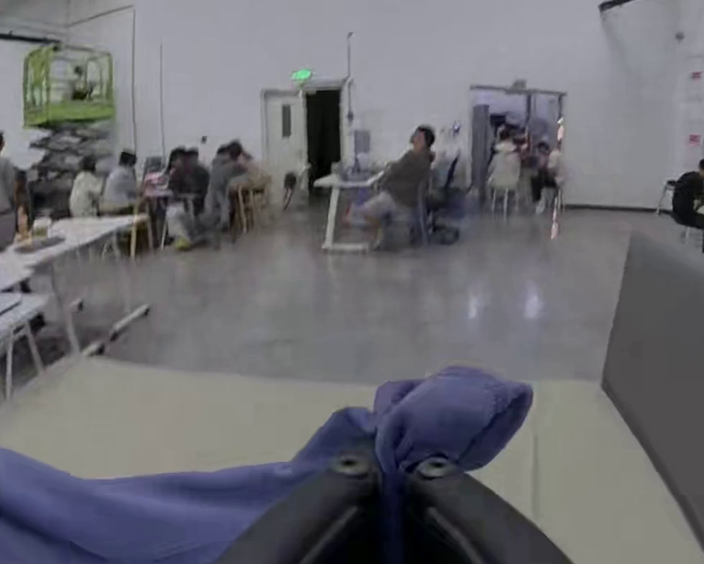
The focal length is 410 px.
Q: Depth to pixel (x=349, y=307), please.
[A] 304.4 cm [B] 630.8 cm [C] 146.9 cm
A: A
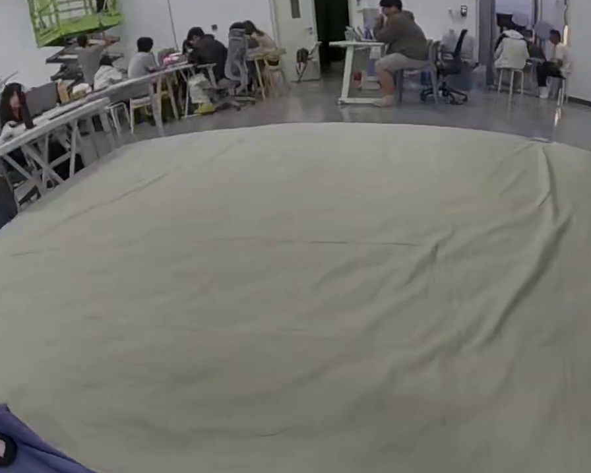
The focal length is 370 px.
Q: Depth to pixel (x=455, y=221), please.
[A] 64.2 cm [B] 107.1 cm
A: A
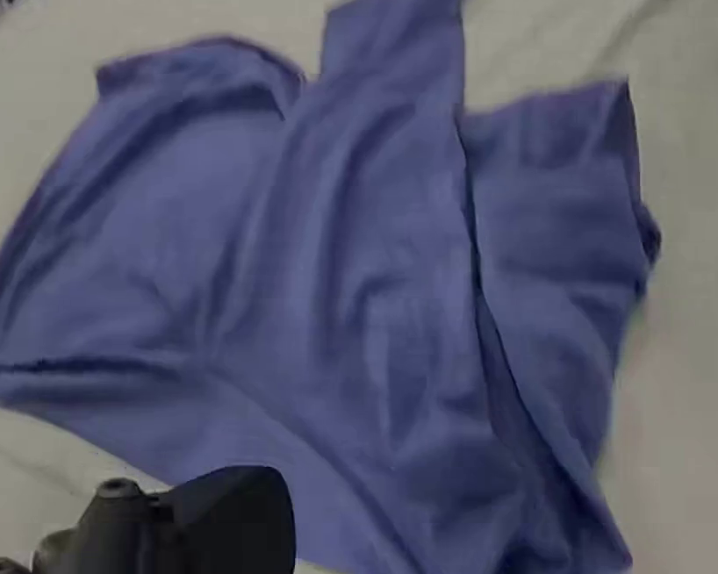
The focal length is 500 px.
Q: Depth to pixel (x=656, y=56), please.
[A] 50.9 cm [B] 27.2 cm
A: B
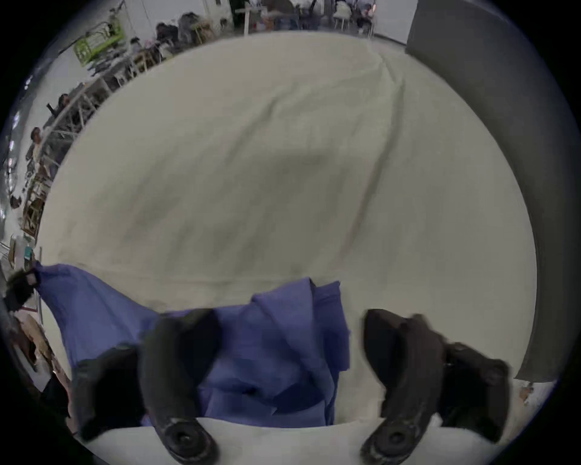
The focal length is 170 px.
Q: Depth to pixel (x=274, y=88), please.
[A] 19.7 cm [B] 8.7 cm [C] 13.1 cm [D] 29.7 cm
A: A
